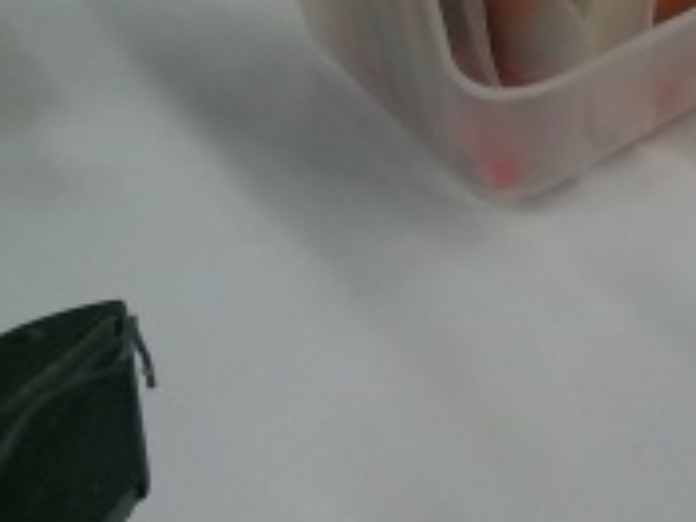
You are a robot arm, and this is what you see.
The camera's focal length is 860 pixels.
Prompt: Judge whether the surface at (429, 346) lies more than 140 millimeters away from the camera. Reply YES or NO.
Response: YES

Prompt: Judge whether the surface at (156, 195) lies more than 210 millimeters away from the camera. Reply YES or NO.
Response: YES

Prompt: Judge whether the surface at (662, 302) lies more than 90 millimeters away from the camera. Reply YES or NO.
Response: YES

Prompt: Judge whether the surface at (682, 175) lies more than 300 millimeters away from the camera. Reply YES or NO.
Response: NO

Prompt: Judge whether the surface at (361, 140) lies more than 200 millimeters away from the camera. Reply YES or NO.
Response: YES

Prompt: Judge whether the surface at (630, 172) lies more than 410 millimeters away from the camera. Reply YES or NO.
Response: NO

